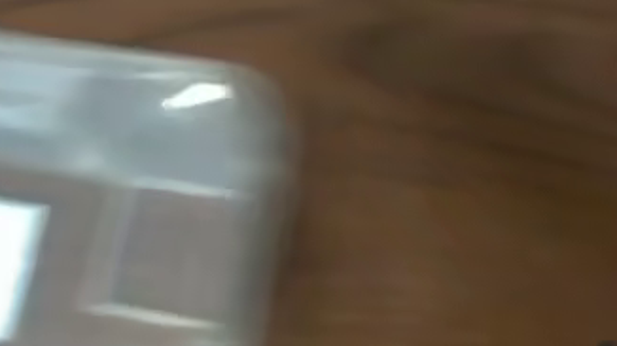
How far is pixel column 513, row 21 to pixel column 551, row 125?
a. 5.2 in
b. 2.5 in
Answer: b
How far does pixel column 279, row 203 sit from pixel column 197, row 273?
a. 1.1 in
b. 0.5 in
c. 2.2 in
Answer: c
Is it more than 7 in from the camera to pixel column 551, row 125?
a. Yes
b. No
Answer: a
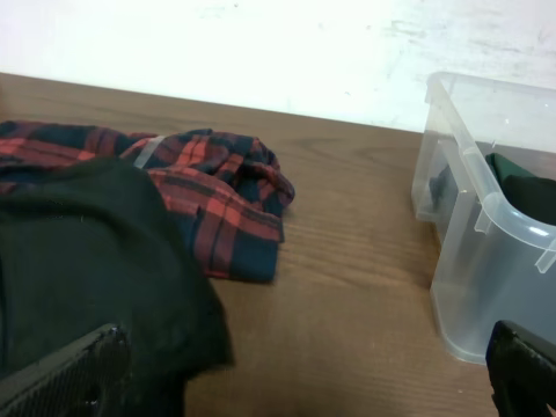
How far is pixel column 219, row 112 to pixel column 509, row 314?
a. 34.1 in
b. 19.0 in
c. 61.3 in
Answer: b
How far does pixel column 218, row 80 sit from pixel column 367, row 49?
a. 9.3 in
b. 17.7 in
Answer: a
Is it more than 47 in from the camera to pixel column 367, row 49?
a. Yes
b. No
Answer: b
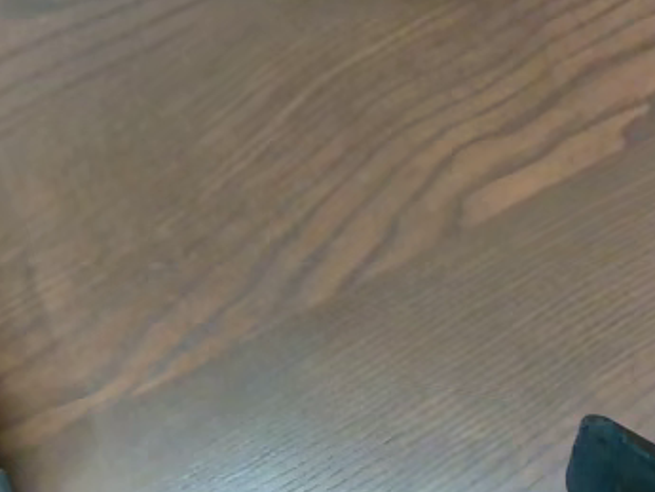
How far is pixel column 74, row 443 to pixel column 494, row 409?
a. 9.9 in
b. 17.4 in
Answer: a
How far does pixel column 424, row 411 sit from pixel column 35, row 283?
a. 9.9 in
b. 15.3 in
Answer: a
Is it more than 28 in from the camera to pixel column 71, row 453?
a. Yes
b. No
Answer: b
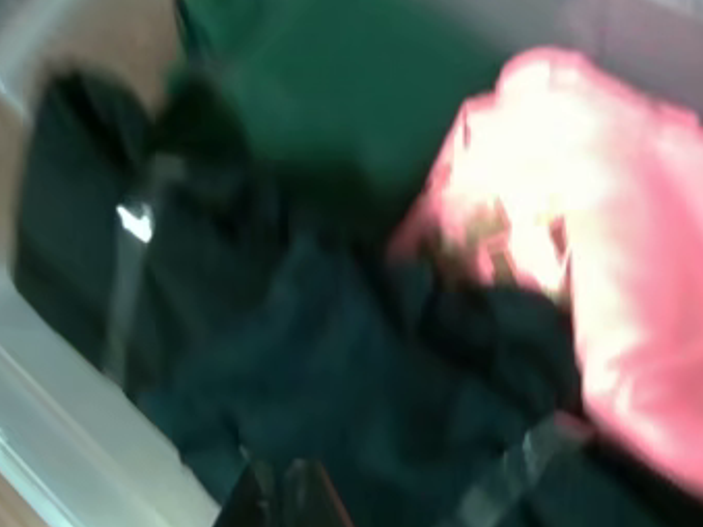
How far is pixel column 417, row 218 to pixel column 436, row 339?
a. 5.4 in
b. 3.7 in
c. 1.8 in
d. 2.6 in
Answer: d
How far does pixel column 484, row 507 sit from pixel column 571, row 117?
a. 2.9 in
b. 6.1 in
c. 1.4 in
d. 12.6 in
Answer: b
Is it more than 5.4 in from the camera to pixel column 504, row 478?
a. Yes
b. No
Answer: a
